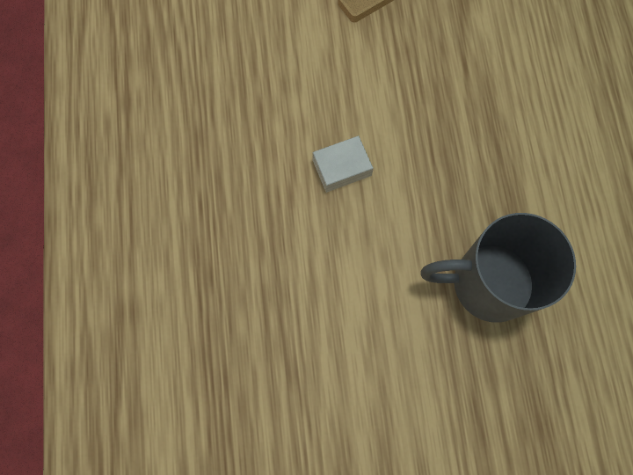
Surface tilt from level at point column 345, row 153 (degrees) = 0
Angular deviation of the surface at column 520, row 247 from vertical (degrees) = 2
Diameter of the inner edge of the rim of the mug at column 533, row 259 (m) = 0.085
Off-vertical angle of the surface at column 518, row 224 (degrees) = 2
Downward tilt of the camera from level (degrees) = 74
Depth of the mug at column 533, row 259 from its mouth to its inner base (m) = 0.098
